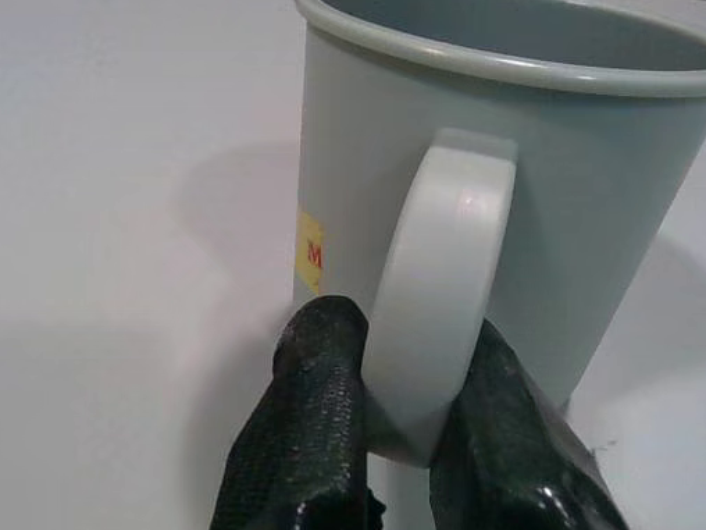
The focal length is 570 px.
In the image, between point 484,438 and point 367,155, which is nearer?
point 484,438

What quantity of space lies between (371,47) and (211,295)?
100 mm

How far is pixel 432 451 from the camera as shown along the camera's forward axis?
0.228 feet

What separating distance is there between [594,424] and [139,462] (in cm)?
11.4

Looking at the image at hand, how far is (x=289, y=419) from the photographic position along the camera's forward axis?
0.06 meters

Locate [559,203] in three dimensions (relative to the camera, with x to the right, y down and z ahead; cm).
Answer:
(3.5, -1.0, 9.7)

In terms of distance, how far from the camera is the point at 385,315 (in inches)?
2.74

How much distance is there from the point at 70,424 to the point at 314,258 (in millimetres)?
71

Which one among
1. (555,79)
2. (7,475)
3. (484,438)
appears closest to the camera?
(484,438)

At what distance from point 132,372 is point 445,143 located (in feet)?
0.33

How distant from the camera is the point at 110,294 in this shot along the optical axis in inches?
6.57

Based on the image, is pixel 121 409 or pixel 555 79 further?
pixel 121 409

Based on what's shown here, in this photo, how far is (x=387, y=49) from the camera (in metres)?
0.09

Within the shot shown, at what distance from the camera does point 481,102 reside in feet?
0.29

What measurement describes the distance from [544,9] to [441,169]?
95mm

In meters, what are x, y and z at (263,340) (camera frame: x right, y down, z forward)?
(-0.025, 0.021, 0.159)

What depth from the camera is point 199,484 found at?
12.4cm

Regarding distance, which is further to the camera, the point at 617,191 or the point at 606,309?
the point at 606,309

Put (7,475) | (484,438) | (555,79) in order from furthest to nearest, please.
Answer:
(7,475) → (555,79) → (484,438)

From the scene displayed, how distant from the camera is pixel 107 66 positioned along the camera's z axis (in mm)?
296

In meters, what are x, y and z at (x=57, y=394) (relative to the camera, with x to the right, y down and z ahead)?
(-0.074, 0.032, 0.139)

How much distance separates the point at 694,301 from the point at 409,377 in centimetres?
16.0

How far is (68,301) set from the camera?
0.16 metres
